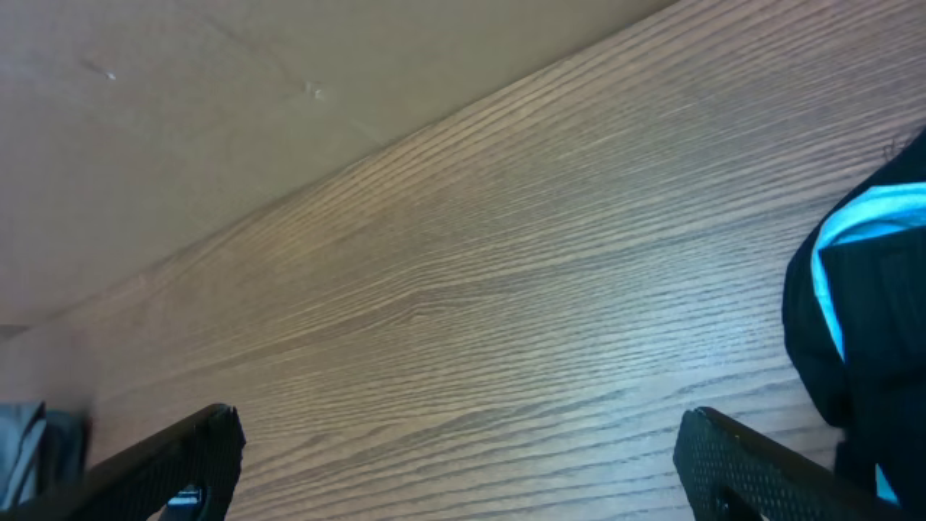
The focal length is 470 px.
How far would my fingertips travel in a straight line to get to the black garment near x=865, y=391 in centimetres? Return JSON. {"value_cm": 22.7}
